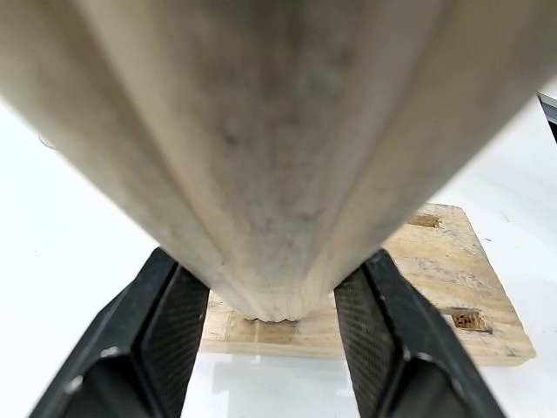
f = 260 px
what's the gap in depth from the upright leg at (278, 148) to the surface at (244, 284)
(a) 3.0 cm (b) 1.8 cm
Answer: a
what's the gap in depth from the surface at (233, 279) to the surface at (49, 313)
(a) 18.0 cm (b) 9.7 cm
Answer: b
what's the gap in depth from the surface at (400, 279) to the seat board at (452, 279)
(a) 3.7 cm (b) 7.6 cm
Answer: b
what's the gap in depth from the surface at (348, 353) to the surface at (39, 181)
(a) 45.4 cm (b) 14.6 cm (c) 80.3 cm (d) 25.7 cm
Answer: b
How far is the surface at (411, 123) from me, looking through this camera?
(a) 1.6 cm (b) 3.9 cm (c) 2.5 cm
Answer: b
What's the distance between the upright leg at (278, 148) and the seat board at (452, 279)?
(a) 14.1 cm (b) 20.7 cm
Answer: a
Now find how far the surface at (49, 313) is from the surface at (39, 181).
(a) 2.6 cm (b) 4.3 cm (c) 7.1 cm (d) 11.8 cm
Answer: d
